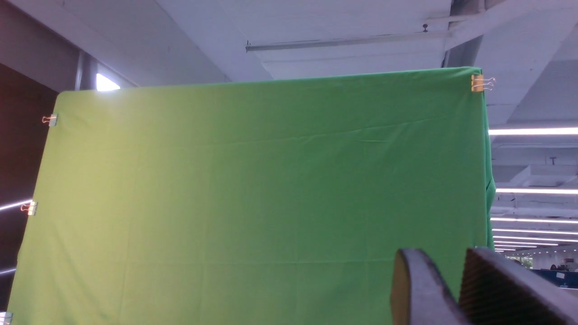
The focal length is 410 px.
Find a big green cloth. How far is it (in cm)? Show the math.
Location: (253, 198)
Opposite edges: (27, 220), (495, 192)
Apparent span = sqrt((495 - 27)^2 + (220 - 192)^2) = 469 px
Real span ≈ 106.2 cm
Depth = focal length * real span / apparent span = 410 * 106.2 / 469 = 92.8 cm
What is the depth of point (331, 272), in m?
0.793
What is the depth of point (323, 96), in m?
0.875
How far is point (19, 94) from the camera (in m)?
2.461
